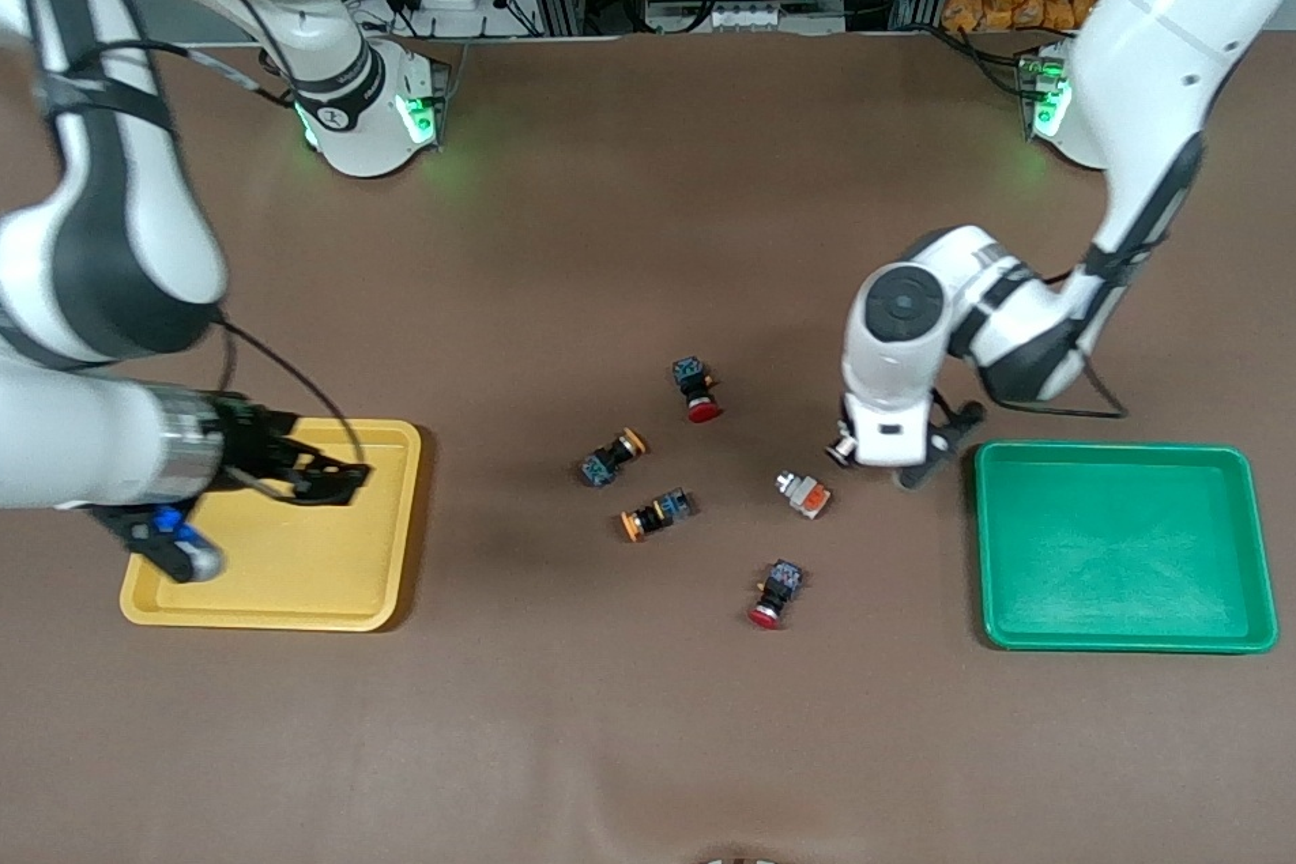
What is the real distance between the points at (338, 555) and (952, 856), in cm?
79.4
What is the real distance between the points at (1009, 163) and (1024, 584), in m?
0.614
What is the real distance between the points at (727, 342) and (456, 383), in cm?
36.0
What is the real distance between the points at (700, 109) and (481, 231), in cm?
36.7
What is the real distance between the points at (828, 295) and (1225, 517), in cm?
56.6
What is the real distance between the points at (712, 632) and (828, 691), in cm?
15.0
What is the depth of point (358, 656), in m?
1.046
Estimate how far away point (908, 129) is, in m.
1.288
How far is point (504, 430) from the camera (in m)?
1.141
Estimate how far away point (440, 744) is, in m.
1.013
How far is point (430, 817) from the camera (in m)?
0.983
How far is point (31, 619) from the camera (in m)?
1.067
